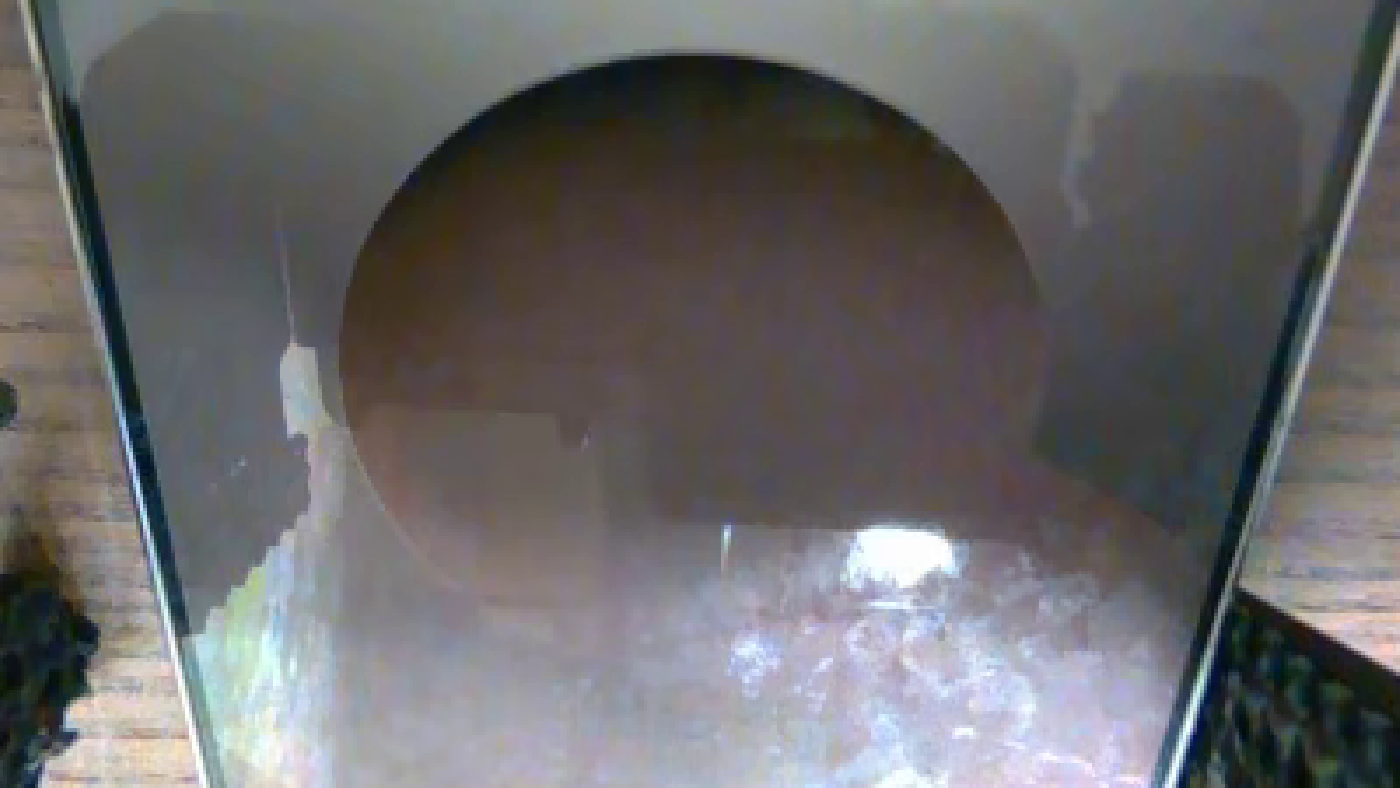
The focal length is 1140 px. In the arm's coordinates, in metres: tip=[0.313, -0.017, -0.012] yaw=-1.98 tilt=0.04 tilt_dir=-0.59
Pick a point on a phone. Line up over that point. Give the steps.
Phone: pixel (680, 215)
Going straight down, the gripper lands at: (607, 648)
Gap right in the picture ≈ 0.004 m
Gap up in the picture ≈ 0.042 m
Picture right, in the arm's axes = (cos(yaw), sin(yaw)) = (cos(-1.98), sin(-1.98)) = (-0.398, -0.917)
Picture up, in the arm's axes = (-sin(yaw), cos(yaw)) = (0.917, -0.398)
Move = gap right * picture right + gap up * picture up = 0.004 * (-0.398, -0.917) + 0.042 * (0.917, -0.398) = (0.037, -0.020) m
Target = tip + move = (0.313, -0.017) + (0.037, -0.020) = (0.350, -0.037) m
Distance to move = sqrt(0.037^2 + (-0.020)^2) = 0.042 m
Already lined up (within 0.02 m)? 0.042 >= 0.02, so no
